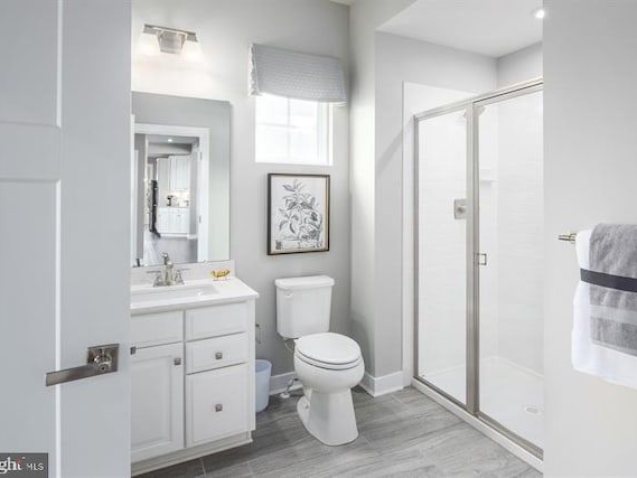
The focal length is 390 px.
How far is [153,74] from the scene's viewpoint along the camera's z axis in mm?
2400

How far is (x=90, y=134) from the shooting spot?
0.92 meters

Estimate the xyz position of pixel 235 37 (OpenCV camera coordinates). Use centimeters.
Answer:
(-55, -133, 261)

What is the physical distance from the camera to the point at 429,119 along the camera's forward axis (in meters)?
2.71

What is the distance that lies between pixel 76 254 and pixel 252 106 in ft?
6.57

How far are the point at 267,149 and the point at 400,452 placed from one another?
2.11 m

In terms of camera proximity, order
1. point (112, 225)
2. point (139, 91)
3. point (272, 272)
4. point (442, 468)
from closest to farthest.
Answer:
point (112, 225), point (442, 468), point (139, 91), point (272, 272)

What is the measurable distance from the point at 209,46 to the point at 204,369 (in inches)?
77.9

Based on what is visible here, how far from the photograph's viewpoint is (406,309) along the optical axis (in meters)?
2.85

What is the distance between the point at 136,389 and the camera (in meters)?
1.89

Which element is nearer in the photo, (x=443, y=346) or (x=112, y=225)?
(x=112, y=225)

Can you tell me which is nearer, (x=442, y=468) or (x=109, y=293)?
(x=109, y=293)

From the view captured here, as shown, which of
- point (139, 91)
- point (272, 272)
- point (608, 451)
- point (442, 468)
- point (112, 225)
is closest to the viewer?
point (112, 225)

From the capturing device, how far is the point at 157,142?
2407 mm

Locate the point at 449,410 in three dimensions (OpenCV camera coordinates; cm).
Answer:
(85, 110, 251)

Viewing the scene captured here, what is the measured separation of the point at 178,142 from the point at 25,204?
1701mm

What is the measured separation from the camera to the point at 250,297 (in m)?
2.12

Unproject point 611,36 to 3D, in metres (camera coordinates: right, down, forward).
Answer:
(1.02, -0.71, 1.34)

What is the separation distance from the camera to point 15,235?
864 mm

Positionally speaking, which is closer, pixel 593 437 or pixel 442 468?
pixel 593 437

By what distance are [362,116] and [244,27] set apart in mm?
985

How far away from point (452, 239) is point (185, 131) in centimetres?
188

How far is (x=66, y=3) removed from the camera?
89cm
